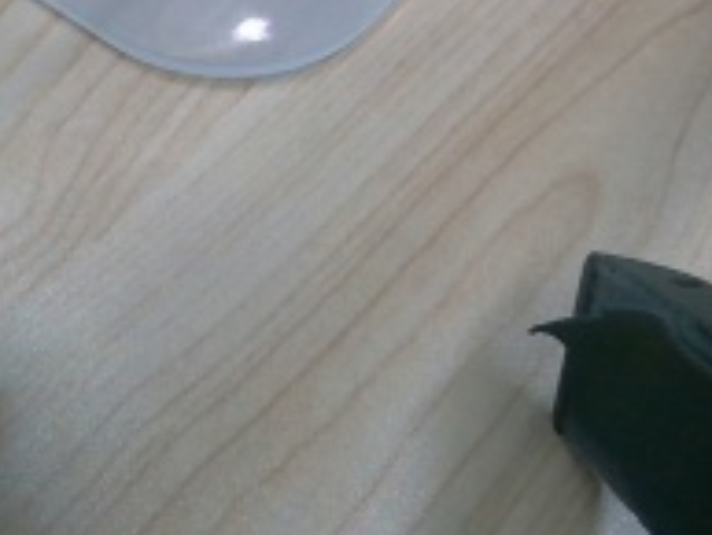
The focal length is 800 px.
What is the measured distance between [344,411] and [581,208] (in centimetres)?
4.8

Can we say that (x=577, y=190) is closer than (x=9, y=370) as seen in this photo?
No

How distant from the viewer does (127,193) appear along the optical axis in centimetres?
11.1

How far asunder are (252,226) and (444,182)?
29 millimetres

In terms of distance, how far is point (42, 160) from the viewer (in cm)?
11.1

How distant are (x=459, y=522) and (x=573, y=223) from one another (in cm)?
4.8

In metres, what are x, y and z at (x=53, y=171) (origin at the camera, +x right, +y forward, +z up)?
(-0.044, 0.111, 0.014)

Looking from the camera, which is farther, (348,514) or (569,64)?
(569,64)

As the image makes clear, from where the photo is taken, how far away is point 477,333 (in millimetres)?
112

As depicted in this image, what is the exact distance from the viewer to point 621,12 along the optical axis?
146 mm

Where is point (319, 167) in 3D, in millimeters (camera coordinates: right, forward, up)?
(-6, 120, 14)

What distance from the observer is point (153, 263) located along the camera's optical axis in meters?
0.107

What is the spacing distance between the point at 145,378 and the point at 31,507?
2.1 cm

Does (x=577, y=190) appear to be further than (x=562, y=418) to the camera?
Yes

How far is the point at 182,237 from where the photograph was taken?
11.0 centimetres

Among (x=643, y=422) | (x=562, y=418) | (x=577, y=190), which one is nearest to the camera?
(x=643, y=422)

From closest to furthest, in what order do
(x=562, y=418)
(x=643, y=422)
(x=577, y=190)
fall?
(x=643, y=422) < (x=562, y=418) < (x=577, y=190)

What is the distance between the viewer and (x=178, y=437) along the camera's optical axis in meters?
0.097

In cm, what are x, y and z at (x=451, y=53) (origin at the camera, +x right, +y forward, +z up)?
(1.4, 13.5, 3.4)

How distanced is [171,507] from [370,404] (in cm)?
2.9

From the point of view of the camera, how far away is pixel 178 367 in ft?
0.332

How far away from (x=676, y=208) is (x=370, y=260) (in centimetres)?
4.7

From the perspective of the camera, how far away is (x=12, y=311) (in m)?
0.100
